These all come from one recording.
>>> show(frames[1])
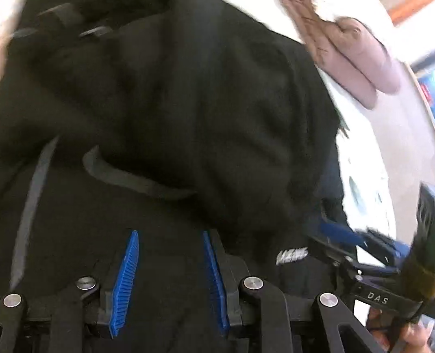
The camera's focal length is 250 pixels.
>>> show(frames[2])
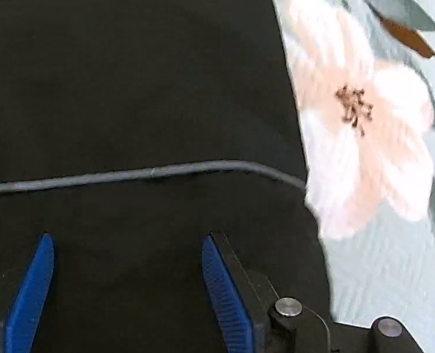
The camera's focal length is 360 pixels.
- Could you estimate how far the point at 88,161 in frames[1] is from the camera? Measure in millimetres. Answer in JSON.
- {"estimate_mm": 167}
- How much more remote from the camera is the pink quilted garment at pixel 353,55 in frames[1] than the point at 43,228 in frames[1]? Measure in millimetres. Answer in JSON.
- {"estimate_mm": 531}
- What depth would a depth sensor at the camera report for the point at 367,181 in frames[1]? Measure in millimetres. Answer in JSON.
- {"estimate_mm": 706}
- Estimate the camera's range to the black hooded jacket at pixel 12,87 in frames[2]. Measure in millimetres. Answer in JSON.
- {"estimate_mm": 131}
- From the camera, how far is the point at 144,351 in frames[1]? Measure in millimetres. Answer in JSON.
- {"estimate_mm": 143}
